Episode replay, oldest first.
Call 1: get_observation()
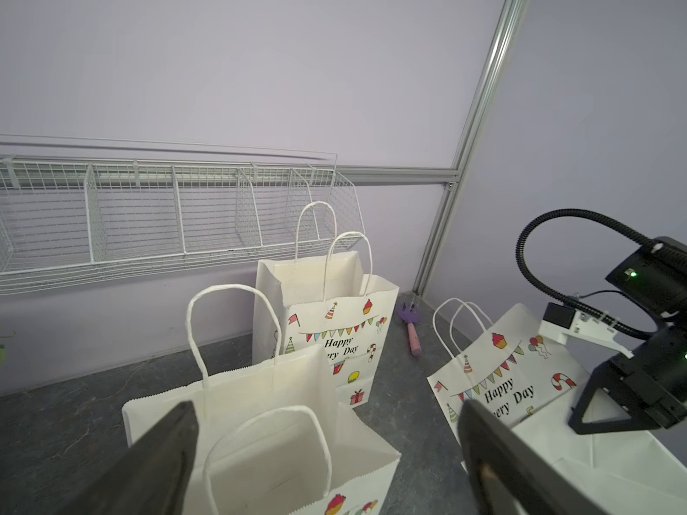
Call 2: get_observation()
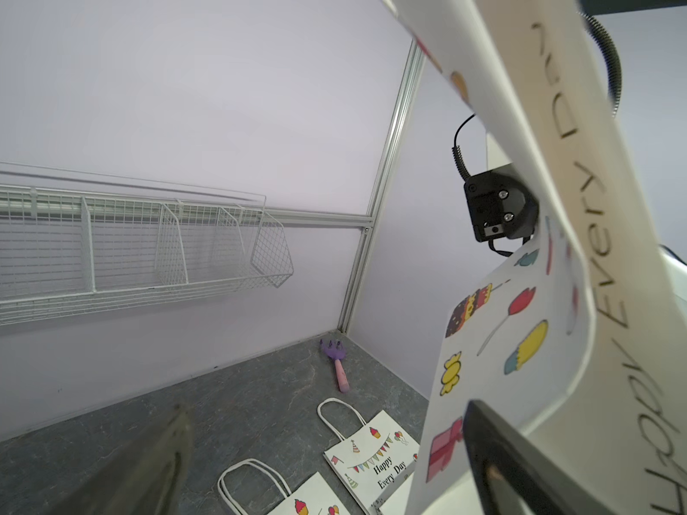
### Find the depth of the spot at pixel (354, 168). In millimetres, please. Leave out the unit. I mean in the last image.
859

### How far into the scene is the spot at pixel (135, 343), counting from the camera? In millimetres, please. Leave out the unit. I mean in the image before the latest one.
589

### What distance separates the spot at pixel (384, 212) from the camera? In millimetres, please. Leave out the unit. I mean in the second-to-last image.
827

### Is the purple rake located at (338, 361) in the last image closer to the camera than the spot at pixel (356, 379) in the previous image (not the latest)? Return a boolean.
false

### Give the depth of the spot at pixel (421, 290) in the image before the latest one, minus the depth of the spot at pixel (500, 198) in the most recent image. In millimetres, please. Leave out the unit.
786

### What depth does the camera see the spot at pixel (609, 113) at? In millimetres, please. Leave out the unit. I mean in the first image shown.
620

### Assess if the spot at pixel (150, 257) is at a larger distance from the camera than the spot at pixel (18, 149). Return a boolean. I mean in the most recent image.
true

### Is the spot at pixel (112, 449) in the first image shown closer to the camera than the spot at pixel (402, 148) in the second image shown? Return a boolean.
true

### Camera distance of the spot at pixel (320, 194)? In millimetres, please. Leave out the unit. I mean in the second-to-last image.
677

